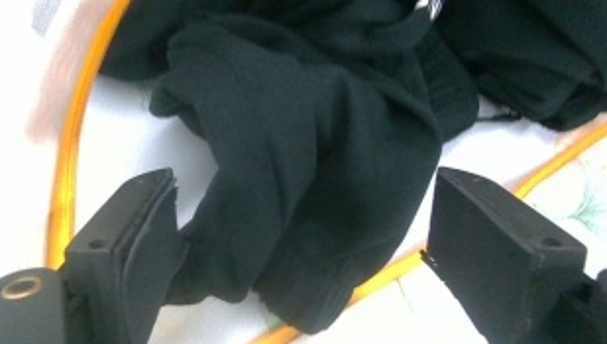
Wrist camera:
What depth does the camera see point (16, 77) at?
6.0 in
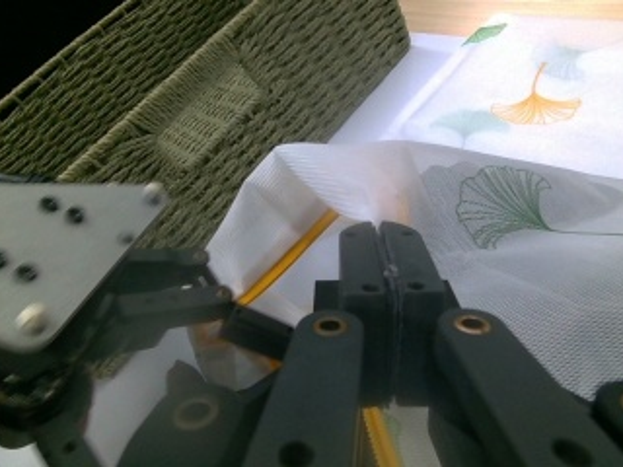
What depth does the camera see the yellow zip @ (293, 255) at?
7.3 in
